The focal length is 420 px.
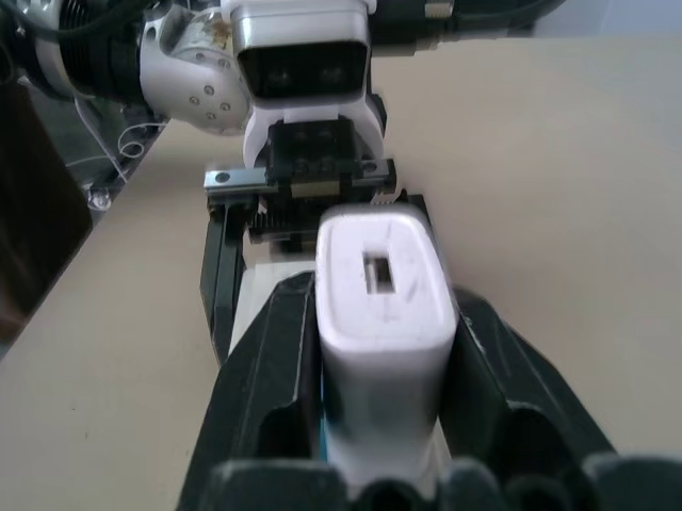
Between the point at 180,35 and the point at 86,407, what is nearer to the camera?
the point at 86,407

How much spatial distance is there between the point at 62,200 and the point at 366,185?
0.93 meters

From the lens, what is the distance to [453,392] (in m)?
0.07

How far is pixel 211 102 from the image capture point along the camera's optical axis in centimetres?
23.4

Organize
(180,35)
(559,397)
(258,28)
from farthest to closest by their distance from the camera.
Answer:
(180,35)
(258,28)
(559,397)

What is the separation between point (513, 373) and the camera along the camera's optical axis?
62 millimetres

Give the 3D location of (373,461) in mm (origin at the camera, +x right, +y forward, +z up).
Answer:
(8, 86, -43)

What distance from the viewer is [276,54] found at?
133 mm

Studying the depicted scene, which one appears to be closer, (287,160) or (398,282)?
(398,282)

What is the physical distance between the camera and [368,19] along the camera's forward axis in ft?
0.48

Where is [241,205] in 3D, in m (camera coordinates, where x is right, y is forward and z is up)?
(-0.038, 0.170, 0.020)

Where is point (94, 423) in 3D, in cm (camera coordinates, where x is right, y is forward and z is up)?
(-9.0, 15.5, -6.3)

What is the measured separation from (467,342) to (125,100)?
25.4 cm

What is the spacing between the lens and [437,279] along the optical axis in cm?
7.8

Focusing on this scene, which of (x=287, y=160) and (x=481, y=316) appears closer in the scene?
(x=481, y=316)

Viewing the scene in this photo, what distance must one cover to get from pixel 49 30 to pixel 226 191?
0.15m

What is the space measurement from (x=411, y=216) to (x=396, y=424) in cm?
4.3

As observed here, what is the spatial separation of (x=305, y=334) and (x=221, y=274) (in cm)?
9.2

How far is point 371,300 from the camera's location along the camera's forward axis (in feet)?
0.24

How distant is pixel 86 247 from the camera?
0.23 metres

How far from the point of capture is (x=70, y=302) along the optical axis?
19.9 cm

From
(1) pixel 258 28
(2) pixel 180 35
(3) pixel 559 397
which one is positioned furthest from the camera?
(2) pixel 180 35

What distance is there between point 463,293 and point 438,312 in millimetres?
13
